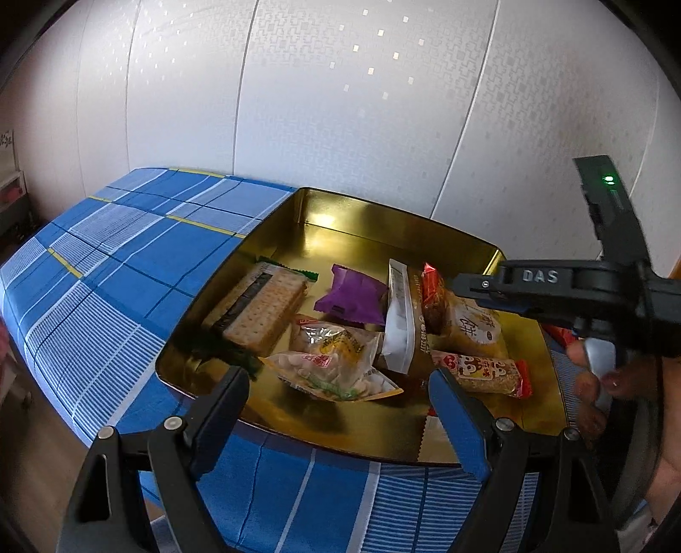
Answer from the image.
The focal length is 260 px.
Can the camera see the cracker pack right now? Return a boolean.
True

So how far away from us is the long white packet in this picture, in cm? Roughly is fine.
19 cm.

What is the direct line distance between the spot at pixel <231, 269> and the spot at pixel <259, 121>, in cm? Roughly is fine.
35 cm.

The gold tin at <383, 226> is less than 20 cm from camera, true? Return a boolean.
False

